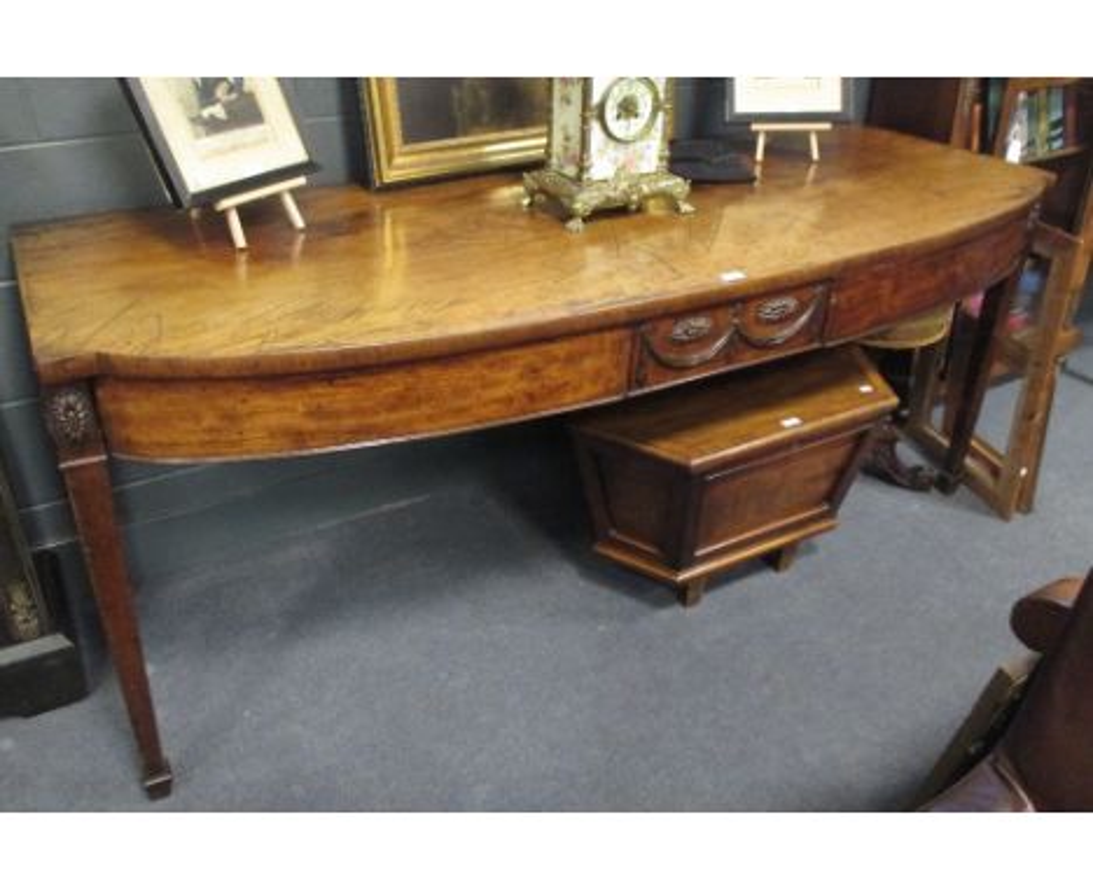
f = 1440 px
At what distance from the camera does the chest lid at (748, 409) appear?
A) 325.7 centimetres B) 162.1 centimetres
A) 325.7 centimetres
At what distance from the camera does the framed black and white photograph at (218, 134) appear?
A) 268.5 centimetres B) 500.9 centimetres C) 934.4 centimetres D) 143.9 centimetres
A) 268.5 centimetres
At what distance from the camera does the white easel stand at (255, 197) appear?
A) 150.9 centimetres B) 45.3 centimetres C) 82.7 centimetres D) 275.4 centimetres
D) 275.4 centimetres
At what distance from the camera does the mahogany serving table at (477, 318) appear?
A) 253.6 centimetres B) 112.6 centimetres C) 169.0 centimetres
A) 253.6 centimetres
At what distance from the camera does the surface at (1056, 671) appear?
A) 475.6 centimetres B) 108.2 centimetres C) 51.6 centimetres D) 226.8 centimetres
D) 226.8 centimetres
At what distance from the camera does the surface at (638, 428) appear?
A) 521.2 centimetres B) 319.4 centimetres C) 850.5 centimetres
B) 319.4 centimetres
